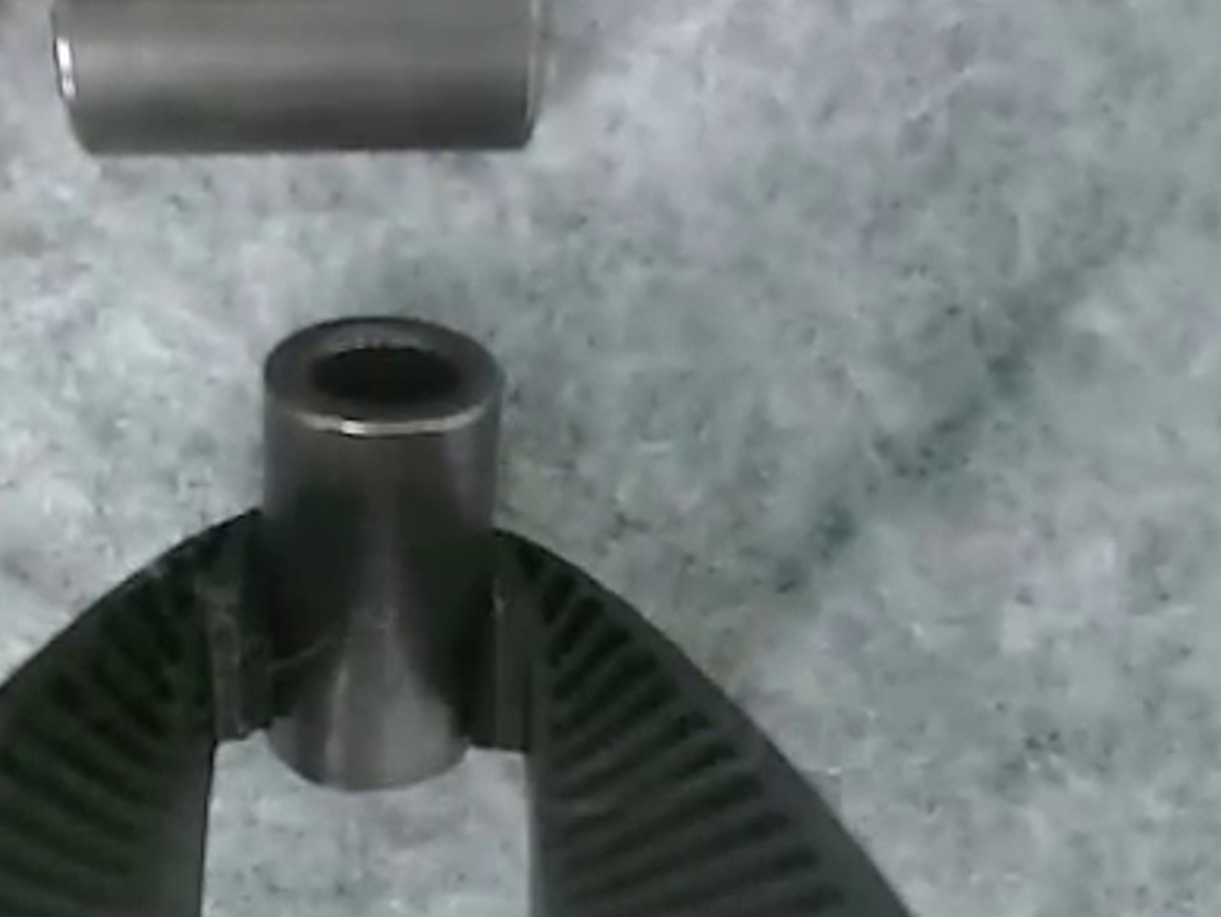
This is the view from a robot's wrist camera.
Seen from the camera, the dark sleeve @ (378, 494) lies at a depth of 103 millimeters.
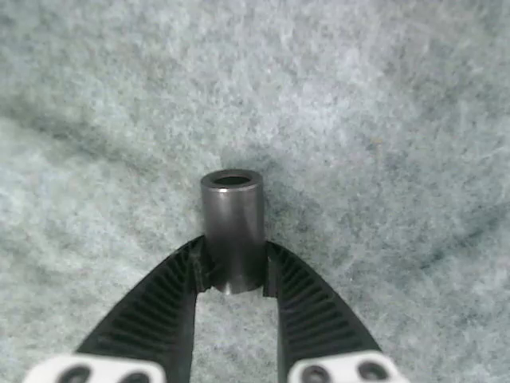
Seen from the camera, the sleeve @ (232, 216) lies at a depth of 102 millimeters.
